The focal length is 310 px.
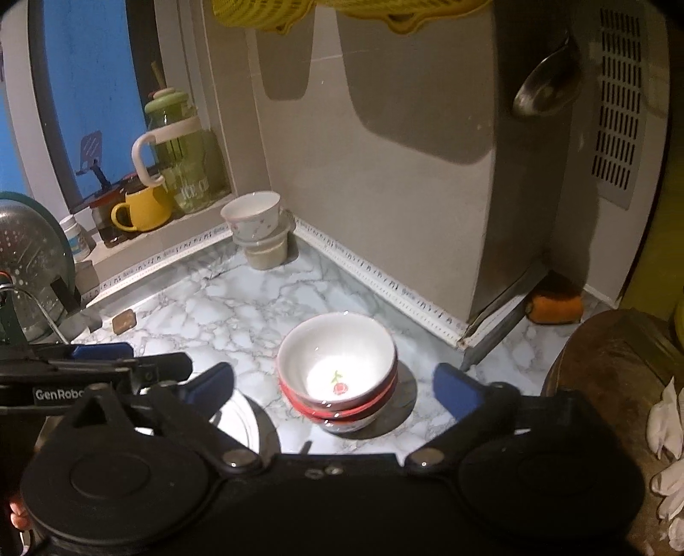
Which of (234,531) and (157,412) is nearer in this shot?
(234,531)

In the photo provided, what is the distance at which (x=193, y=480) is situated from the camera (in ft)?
0.153

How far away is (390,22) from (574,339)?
0.412 metres

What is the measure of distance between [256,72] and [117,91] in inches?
11.91

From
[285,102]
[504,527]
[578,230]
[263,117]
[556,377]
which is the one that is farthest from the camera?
[263,117]

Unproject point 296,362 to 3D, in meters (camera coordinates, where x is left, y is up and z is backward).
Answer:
(0.040, -0.077, -0.333)

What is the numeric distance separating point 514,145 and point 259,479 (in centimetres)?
30.7

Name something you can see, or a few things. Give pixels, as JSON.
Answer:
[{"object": "wooden block", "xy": [606, 377]}]

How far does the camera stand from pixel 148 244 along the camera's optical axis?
54.9cm

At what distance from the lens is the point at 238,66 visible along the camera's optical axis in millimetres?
473

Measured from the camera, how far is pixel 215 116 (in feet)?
1.721

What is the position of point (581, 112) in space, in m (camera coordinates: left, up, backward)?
(-0.338, 0.243, -0.283)

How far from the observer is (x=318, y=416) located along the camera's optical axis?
28.3 cm

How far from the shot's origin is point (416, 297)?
1.334 ft

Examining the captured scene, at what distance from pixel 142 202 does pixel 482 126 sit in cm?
56.6

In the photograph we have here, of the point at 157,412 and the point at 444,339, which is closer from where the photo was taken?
the point at 157,412

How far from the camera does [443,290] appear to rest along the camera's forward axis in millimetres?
356

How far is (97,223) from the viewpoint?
1.600 feet
